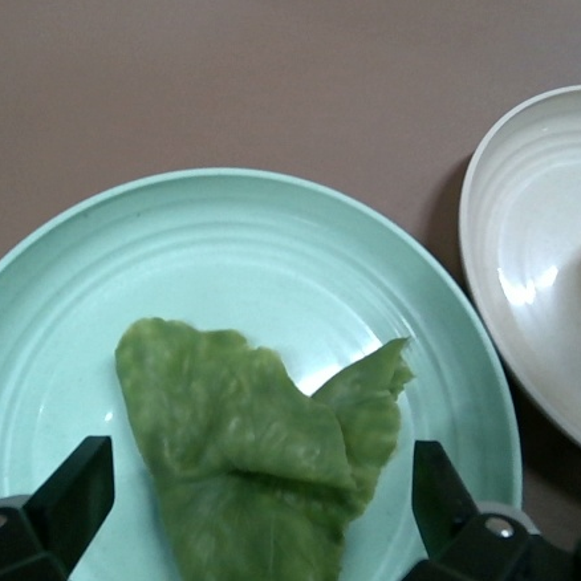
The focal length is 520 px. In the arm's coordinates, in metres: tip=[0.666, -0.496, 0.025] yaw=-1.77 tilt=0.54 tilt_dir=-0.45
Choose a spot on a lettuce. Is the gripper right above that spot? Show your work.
Lettuce: at (263, 470)
Going straight down, the gripper lands at: (263, 465)
Gap right in the image ≈ -0.001 m
Gap up in the image ≈ -0.001 m
Image right, in the arm's axes = (cos(yaw), sin(yaw)) = (cos(-1.77), sin(-1.77)) = (-0.198, -0.980)
Image up, in the arm's axes = (-sin(yaw), cos(yaw)) = (0.980, -0.198)
Move = gap right × image right + gap up × image up = -0.001 × (-0.198, -0.980) + (-0.001) × (0.980, -0.198) = (-0.001, 0.001) m
New position = tip + move = (0.666, -0.496) + (-0.001, 0.001) = (0.665, -0.495) m
Distance to move = √((-0.001)² + 0.001²) = 0.001 m
Lined up (within 0.02 m)? 0.001 < 0.02, so yes
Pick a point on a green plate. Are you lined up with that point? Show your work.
Green plate: at (272, 258)
Going straight down, the gripper lands at: (263, 465)
Gap right in the image ≈ 0.005 m
Gap up in the image ≈ 0.083 m
Image right, in the arm's axes = (cos(yaw), sin(yaw)) = (cos(-1.77), sin(-1.77)) = (-0.198, -0.980)
Image up, in the arm's axes = (-sin(yaw), cos(yaw)) = (0.980, -0.198)
Move = gap right × image right + gap up × image up = 0.005 × (-0.198, -0.980) + 0.083 × (0.980, -0.198) = (0.080, -0.021) m
New position = tip + move = (0.666, -0.496) + (0.080, -0.021) = (0.746, -0.517) m
Distance to move = √(0.080² + (-0.021)²) = 0.083 m
Lined up (within 0.02 m)? 0.083 ≥ 0.02, so no
